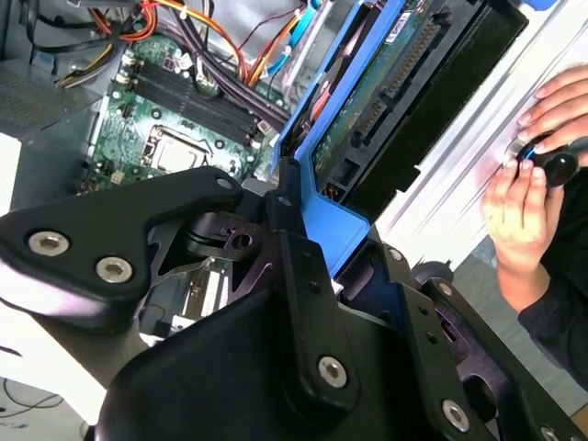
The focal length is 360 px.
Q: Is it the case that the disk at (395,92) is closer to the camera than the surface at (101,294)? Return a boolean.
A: False
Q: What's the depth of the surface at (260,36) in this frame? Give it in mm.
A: 380mm.
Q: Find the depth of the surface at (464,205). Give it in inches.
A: 19.6in.
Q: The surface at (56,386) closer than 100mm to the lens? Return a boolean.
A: True
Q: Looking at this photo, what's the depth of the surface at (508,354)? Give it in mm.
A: 101mm.
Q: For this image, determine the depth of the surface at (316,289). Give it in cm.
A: 8.3cm.
